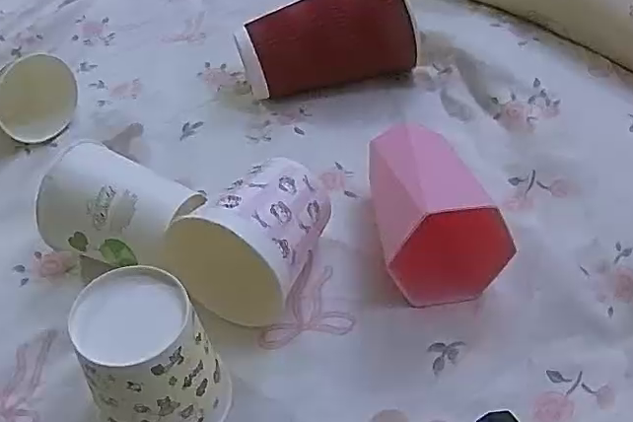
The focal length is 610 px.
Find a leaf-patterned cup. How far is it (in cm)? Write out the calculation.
Position in the image: (155, 375)
Edges: (87, 384), (210, 338)
Size in the image = sqrt((210 - 87)^2 + (384 - 338)^2) = 131 px
True size: about 5.7 cm
Depth = focal length * true size / size in the image = 610 * 5.7 / 131 = 26.5 cm
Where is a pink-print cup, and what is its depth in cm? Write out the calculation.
Position in the image: (238, 254)
Edges: (198, 209), (306, 263)
Size in the image = sqrt((306 - 198)^2 + (263 - 209)^2) = 121 px
True size: about 6.1 cm
Depth = focal length * true size / size in the image = 610 * 6.1 / 121 = 30.8 cm
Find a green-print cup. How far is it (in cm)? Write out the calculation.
Position in the image: (111, 210)
Edges: (91, 258), (136, 162)
Size in the image = sqrt((136 - 91)^2 + (258 - 162)^2) = 106 px
True size: about 5.9 cm
Depth = focal length * true size / size in the image = 610 * 5.9 / 106 = 34.0 cm
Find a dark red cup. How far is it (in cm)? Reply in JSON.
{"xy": [352, 32], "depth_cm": 42.2}
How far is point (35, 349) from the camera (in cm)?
33.3
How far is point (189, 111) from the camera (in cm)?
47.1
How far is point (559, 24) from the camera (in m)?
0.422
